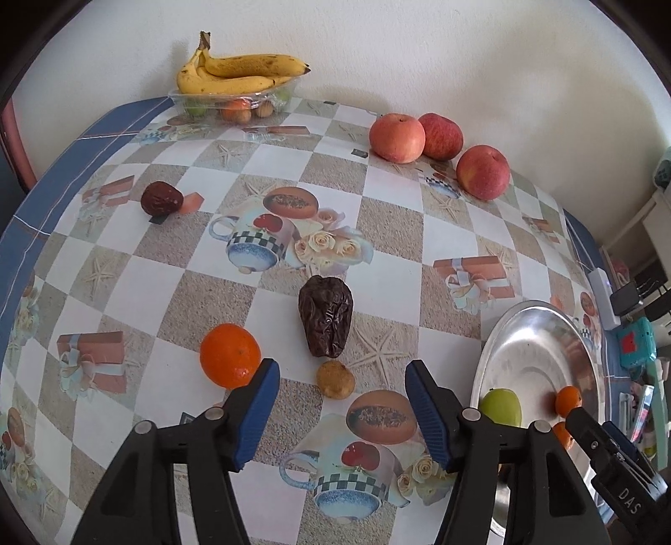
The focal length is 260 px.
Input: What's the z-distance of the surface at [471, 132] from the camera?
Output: 353 millimetres
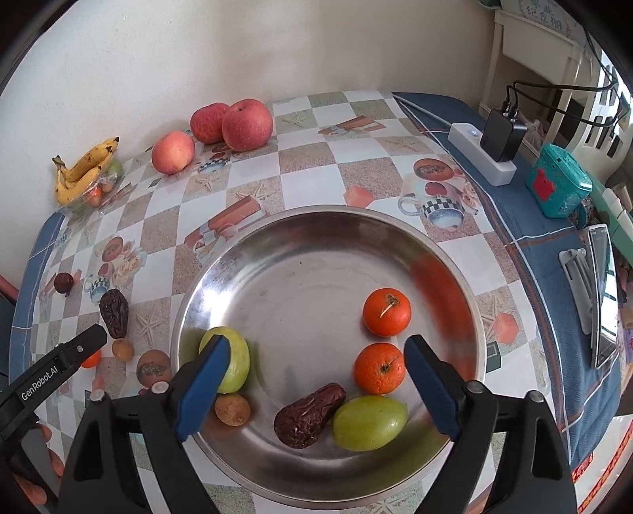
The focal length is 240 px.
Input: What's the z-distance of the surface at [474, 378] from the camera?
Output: 127 millimetres
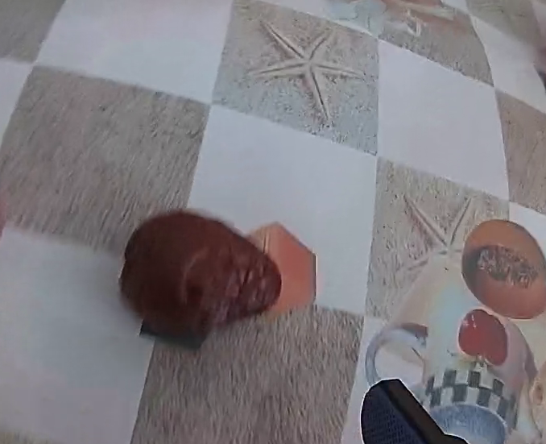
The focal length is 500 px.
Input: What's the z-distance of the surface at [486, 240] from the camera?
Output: 190 millimetres
